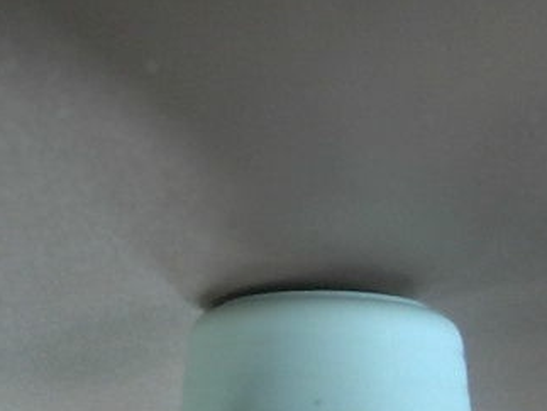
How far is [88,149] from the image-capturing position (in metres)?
0.097

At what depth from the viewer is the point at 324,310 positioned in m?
0.134

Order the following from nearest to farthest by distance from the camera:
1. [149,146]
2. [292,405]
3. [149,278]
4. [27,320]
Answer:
[149,146], [292,405], [149,278], [27,320]

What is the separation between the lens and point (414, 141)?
103 millimetres

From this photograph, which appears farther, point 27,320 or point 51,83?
point 27,320

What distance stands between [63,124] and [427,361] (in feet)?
0.251

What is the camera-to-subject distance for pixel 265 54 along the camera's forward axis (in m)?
0.079

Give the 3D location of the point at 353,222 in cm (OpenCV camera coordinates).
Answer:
(1.3, 0.3, 13.3)

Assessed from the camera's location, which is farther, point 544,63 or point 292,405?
point 292,405

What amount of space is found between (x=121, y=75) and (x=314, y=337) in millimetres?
64

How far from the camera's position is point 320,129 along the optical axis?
0.098 metres

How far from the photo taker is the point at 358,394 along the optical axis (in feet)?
0.406

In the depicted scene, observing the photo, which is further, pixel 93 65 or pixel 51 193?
pixel 51 193

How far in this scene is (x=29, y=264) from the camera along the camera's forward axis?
142 millimetres

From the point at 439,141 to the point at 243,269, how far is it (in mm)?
62

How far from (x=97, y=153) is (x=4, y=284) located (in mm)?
66

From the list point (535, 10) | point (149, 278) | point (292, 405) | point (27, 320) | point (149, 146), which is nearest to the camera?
point (535, 10)

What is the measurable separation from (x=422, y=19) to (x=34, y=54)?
3.8 cm

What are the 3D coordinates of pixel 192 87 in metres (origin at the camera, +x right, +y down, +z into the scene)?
(-0.009, -0.013, 0.084)

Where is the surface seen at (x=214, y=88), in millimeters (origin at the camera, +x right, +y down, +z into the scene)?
(-6, -13, 85)

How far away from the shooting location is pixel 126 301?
0.173 meters

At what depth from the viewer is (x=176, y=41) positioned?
76mm

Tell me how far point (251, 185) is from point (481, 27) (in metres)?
0.045
